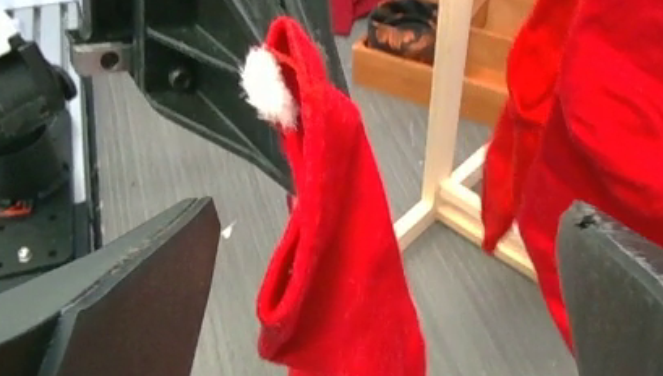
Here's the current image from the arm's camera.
how far between the surface at (576, 300) and the surface at (29, 302)
Give it in millimeters. Answer: 94 millimetres.
Which is the more faraway one, the surface at (29, 302) or the surface at (485, 117)? Answer: The surface at (485, 117).
Estimate the camera's range to the surface at (660, 109). Give it in millimeters. Answer: 238 millimetres.
